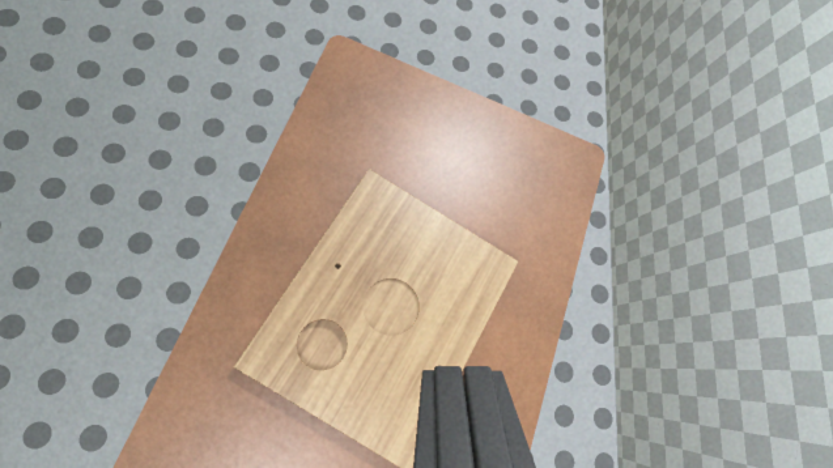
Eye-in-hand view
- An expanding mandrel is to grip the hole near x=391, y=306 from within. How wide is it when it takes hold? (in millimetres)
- 48mm
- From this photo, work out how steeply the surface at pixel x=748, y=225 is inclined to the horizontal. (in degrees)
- 90°
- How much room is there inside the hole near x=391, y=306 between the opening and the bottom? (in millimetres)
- 3mm
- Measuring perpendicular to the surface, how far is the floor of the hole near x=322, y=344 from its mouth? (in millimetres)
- 8mm
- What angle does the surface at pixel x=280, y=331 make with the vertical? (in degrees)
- 90°
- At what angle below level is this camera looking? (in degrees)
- 72°
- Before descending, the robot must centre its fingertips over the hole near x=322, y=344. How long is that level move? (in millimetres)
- 44mm
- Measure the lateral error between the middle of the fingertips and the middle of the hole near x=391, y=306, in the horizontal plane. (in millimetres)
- 60mm
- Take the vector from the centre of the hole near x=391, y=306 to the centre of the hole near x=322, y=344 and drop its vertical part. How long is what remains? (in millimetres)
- 64mm
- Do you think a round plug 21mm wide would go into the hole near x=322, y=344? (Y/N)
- Y
